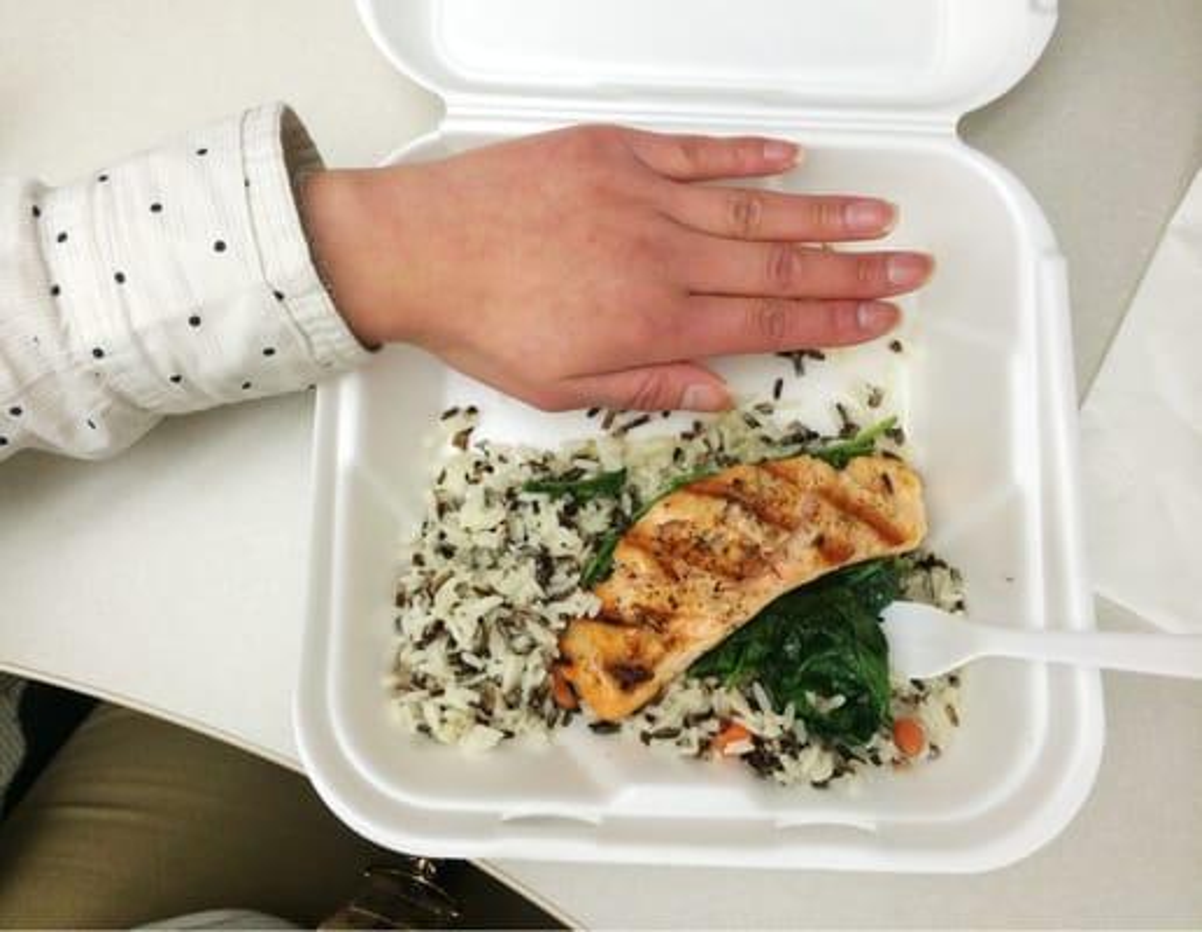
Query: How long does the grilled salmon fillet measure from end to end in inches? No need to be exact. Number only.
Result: 5
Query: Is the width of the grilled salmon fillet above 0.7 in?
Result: Yes
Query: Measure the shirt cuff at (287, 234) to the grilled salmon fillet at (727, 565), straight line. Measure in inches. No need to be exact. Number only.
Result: 6
